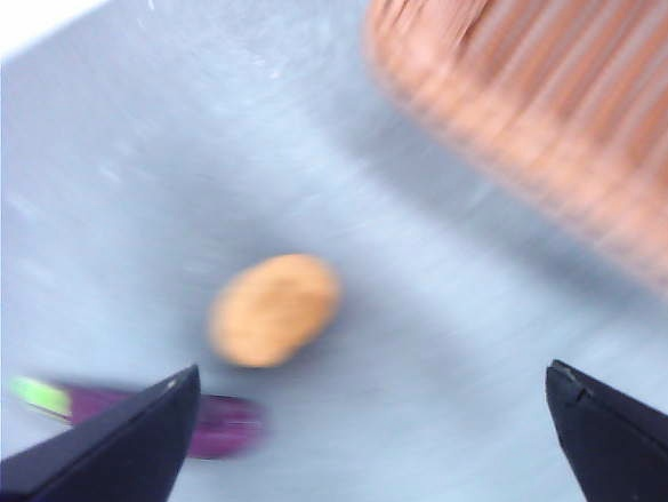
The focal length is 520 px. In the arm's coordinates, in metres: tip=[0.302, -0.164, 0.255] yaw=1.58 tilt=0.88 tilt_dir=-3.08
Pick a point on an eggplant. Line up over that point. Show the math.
Eggplant: pixel (222, 425)
Going straight down, the gripper lands at: (398, 496)
Offset right in the picture: about -0.111 m
Offset up in the picture: about 0.039 m
Picture right, in the arm's axes = (cos(yaw), sin(yaw)) = (cos(1.58), sin(1.58)) = (-0.009, 1.000)
Picture up, in the arm's axes = (-sin(yaw), cos(yaw)) = (-1.000, -0.009)
Move = offset right * picture right + offset up * picture up = -0.111 * (-0.009, 1.000) + 0.039 * (-1.000, -0.009) = (-0.038, -0.111) m
Target = tip + move = (0.302, -0.164) + (-0.038, -0.111) = (0.264, -0.275) m
Distance to move = sqrt((-0.038)^2 + (-0.111)^2) = 0.117 m
Already lined up (within 0.02 m)? 0.117 >= 0.02, so no
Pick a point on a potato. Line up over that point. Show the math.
Potato: pixel (275, 309)
Going straight down, the gripper lands at: (398, 496)
Offset right in the picture: about -0.078 m
Offset up in the picture: about 0.111 m
Picture right, in the arm's axes = (cos(yaw), sin(yaw)) = (cos(1.58), sin(1.58)) = (-0.009, 1.000)
Picture up, in the arm's axes = (-sin(yaw), cos(yaw)) = (-1.000, -0.009)
Move = offset right * picture right + offset up * picture up = -0.078 * (-0.009, 1.000) + 0.111 * (-1.000, -0.009) = (-0.110, -0.079) m
Target = tip + move = (0.302, -0.164) + (-0.110, -0.079) = (0.192, -0.243) m
Distance to move = sqrt((-0.110)^2 + (-0.079)^2) = 0.135 m
Already lined up (within 0.02 m)? 0.135 >= 0.02, so no
